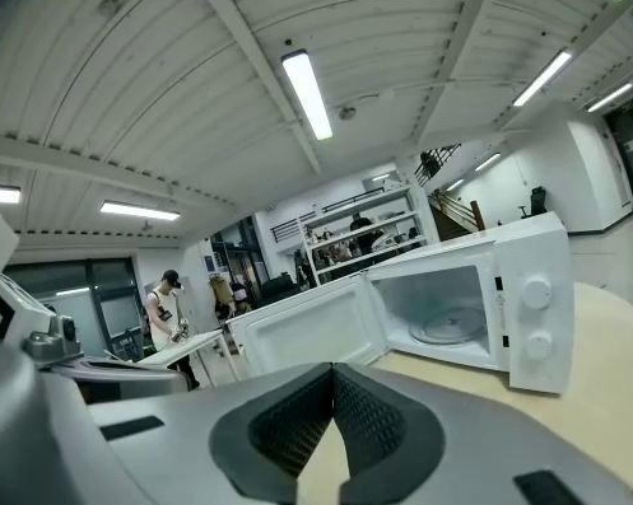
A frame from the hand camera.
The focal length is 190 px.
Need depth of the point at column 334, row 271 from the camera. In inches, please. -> Its depth is about 137.0 in.
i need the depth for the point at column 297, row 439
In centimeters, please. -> The depth is 6.5 cm.
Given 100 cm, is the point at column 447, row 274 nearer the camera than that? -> yes
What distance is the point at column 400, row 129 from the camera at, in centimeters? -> It's roughly 276.6 cm from the lens.
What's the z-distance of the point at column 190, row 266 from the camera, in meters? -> 4.451 m or so.
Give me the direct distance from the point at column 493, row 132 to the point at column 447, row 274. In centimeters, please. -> Close to 454.1 cm.
